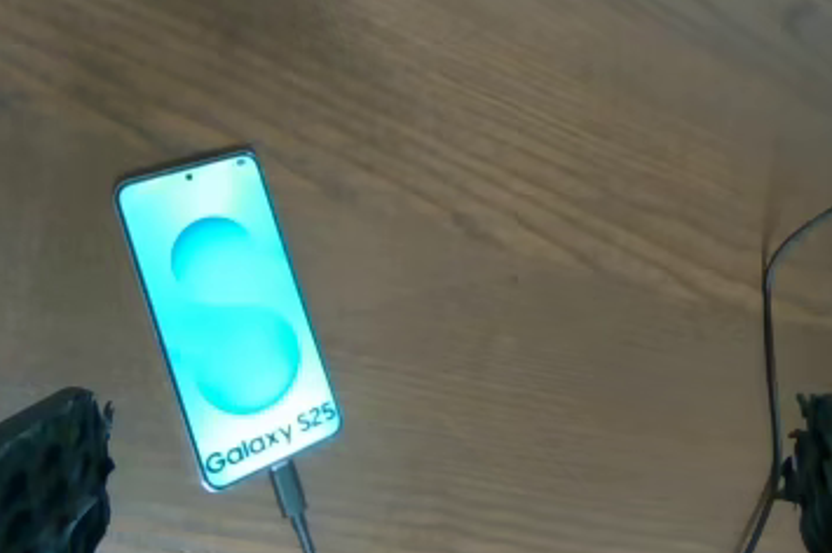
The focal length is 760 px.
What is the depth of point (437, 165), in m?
0.440
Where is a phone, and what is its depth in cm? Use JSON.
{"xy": [258, 401], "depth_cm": 35.5}
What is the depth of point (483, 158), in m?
0.458
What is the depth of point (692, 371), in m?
0.507
